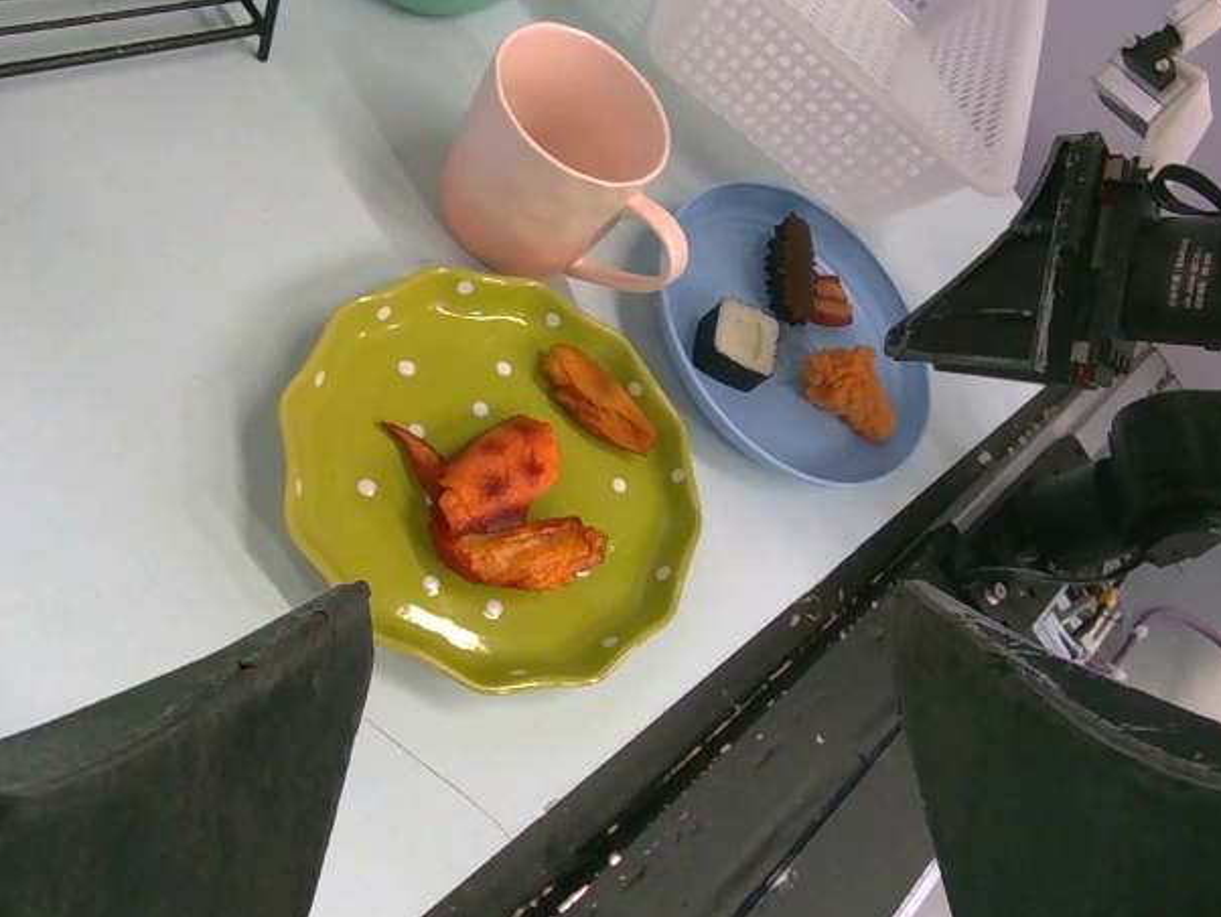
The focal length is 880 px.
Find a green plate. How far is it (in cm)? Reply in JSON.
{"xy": [431, 347], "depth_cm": 39.6}
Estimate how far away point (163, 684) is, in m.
0.098
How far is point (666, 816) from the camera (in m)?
0.386
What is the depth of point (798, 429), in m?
0.505
